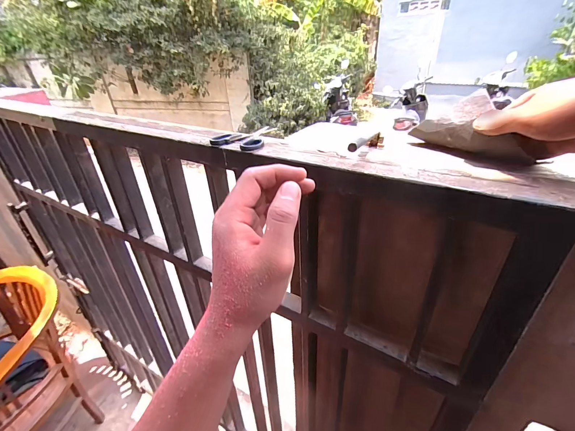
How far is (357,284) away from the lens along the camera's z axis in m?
0.490

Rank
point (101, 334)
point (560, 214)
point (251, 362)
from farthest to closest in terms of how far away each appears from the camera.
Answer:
point (101, 334) → point (251, 362) → point (560, 214)

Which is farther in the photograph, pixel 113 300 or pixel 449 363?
pixel 113 300

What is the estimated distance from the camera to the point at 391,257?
0.442 metres

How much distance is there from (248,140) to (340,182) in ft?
0.525

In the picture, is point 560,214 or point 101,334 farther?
point 101,334

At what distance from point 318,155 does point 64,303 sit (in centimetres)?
258.2

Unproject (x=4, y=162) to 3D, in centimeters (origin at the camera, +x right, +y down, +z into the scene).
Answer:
(-104.8, -19.6, 107.4)

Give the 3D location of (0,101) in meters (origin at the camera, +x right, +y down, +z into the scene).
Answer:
(-1.072, -0.428, 1.083)

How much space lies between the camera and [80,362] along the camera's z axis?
209.7cm

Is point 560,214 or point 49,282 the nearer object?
point 560,214

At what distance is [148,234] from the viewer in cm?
73.5

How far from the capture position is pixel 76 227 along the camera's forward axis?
39.03 inches

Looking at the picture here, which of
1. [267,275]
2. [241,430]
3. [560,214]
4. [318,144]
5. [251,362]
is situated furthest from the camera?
[241,430]

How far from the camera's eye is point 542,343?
0.375 meters

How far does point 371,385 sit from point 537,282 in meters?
0.516

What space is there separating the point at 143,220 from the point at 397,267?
60.1 centimetres

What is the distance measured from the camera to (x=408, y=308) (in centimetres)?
44.8

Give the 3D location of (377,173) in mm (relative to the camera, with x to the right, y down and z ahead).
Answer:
(99, -47, 320)

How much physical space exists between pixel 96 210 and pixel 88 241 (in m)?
0.237

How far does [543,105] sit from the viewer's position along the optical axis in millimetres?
256

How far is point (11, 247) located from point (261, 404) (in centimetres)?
230.7

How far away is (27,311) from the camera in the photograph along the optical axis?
152.8cm
